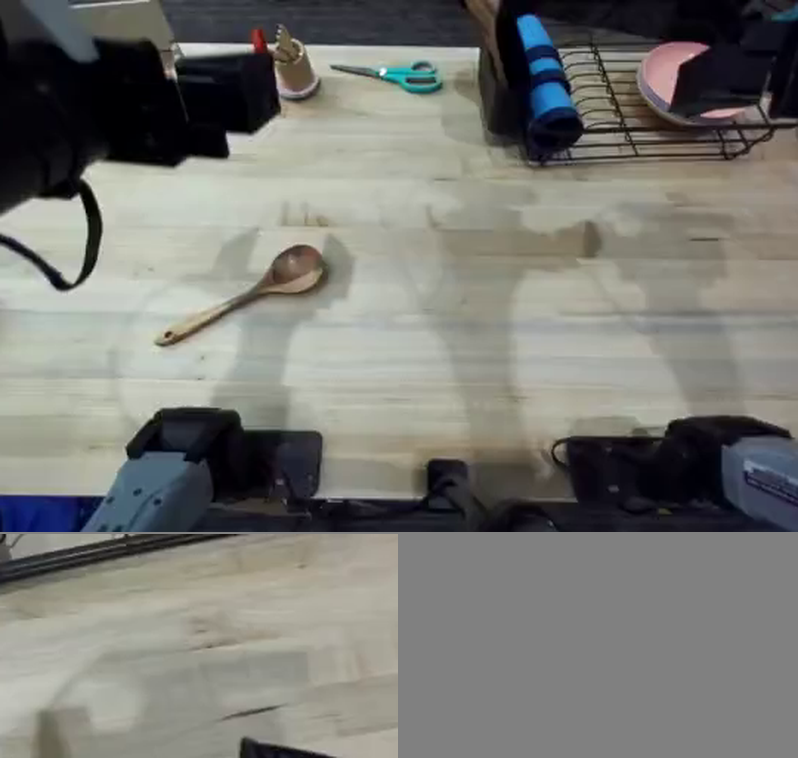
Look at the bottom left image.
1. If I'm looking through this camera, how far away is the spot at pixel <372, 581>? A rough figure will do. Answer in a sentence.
From where the picture was taken, the spot at pixel <372, 581> is about 500 millimeters away.
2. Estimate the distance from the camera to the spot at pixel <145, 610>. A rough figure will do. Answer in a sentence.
The distance from the camera to the spot at pixel <145, 610> comes out to 453 millimeters.
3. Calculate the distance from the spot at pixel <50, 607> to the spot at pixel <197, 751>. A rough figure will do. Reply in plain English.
Straight-line distance, the spot at pixel <50, 607> to the spot at pixel <197, 751>: 167 millimeters.
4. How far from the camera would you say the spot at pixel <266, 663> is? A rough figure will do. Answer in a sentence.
Along the camera's viewing axis, the spot at pixel <266, 663> is 470 millimeters out.
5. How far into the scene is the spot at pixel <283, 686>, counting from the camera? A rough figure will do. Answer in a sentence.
Relative to the camera, the spot at pixel <283, 686> sits at a depth of 471 millimeters.
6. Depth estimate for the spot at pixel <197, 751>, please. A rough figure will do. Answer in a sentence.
The spot at pixel <197, 751> is at a depth of 447 millimeters.
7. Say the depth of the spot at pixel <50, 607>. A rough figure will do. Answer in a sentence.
In camera coordinates, the spot at pixel <50, 607> has a depth of 436 millimeters.
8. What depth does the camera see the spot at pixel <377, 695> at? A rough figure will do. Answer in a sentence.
The distance from the camera to the spot at pixel <377, 695> is 489 millimeters.
